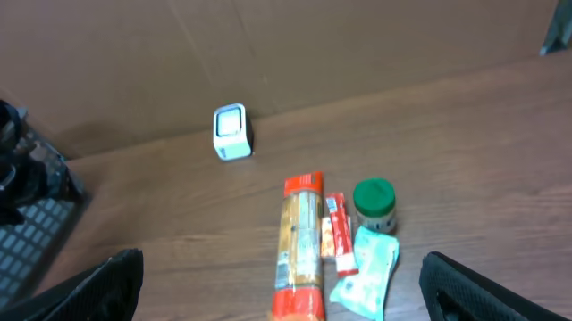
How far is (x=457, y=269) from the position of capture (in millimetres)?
76

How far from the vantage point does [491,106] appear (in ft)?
2.049

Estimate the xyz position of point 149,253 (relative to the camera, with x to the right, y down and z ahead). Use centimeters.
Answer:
(-29.3, 20.7, 63.1)

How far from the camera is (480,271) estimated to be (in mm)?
419

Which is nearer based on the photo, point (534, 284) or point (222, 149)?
point (534, 284)

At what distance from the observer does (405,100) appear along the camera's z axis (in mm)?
724

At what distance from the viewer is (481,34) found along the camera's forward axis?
65.8 cm

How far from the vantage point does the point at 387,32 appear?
2.201 ft

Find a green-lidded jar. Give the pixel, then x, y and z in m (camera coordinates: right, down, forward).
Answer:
(374,205), at (0.142, 0.072, 0.453)

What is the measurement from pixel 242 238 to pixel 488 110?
1.938 feet

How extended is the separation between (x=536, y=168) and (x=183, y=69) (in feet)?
2.641

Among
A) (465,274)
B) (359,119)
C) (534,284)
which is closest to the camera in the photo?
(465,274)

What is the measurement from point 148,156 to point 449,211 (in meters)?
0.819

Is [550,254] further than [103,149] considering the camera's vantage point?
No

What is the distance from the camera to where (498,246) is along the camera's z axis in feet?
1.424

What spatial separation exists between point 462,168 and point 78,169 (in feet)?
3.677

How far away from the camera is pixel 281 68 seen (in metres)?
0.755

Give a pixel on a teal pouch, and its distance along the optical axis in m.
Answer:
(365,284), 0.433 m

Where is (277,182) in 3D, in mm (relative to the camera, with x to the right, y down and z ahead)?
(-14, 52, 662)
